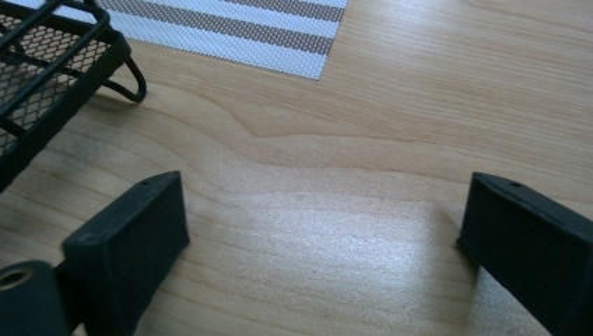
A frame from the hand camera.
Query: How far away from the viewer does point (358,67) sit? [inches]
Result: 5.2 in
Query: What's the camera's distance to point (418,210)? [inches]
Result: 4.1 in
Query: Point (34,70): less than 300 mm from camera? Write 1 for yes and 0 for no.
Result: 1
